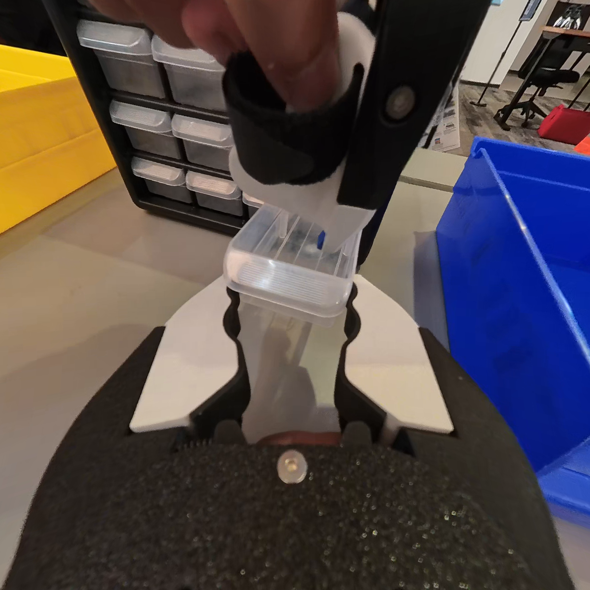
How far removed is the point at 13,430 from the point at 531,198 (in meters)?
0.475

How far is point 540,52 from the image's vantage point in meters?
2.852

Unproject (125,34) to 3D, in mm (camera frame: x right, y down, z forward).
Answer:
(-118, -181, 172)

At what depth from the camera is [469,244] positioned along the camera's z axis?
0.210 m

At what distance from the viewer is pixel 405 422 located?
6.1 cm

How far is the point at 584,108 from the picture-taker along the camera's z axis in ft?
10.586

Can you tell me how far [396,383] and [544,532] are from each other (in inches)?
1.38

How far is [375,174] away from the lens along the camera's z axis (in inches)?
2.87

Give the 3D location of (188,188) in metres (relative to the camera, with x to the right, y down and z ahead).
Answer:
(-0.105, -0.105, 0.243)

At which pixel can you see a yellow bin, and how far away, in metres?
(48, 134), 0.257 metres

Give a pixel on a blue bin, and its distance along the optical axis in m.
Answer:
(526,287), 0.129 m

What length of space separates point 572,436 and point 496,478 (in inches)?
2.75

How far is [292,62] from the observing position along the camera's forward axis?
5.6cm

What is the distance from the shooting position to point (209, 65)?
16.6cm

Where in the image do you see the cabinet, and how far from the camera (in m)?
(127,121), 0.212 m

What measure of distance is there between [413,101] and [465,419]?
0.075m

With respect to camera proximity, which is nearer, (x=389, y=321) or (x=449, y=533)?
(x=449, y=533)

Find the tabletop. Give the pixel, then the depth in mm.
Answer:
(96,287), 217 mm

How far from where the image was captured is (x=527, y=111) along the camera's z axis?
322.7 cm

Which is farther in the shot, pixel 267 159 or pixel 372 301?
pixel 372 301

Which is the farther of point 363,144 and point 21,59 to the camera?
point 21,59
